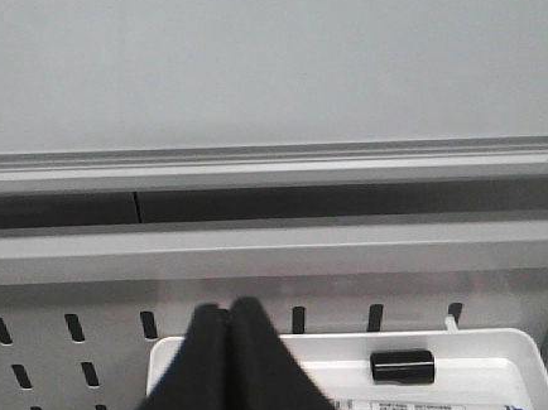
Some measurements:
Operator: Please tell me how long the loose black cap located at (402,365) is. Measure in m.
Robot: I'd guess 0.033 m.
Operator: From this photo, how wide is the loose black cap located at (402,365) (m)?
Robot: Somewhere near 0.018 m.
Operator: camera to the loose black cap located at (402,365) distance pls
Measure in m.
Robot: About 0.328 m.
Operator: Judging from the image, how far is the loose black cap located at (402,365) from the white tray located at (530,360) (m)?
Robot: roughly 0.063 m
